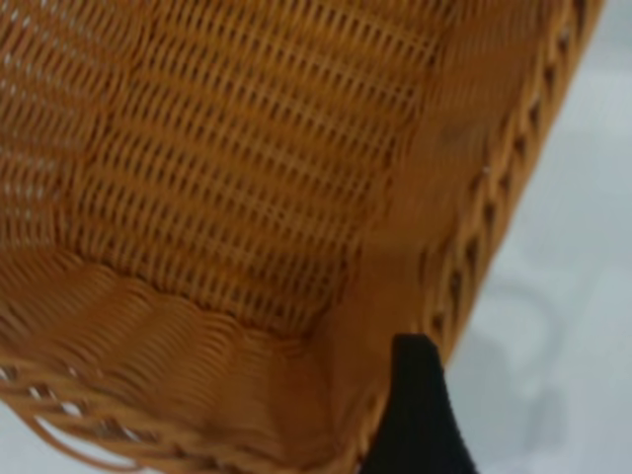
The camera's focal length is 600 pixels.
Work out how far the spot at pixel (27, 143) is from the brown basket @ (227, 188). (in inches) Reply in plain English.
Looks like 3.2 inches.
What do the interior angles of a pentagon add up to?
The interior angles of a simple pentagon add up to 540 degrees.
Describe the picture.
A brown woven basket, seen from above and slightly blurred, sits on a pale surface, with a dark gripper finger at the bottom edge.
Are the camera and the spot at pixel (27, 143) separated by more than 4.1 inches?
Yes
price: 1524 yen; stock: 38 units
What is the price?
1524 yen
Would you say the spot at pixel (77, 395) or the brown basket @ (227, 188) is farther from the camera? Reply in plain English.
The brown basket @ (227, 188) is farther.
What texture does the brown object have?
A woven, wicker-like texture
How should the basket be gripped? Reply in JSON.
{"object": "basket", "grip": "pinch the rim", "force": "gentle", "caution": "avoid crushing or snagging the weave"}
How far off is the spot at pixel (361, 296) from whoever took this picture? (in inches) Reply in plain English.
Depth: 9.5 inches.
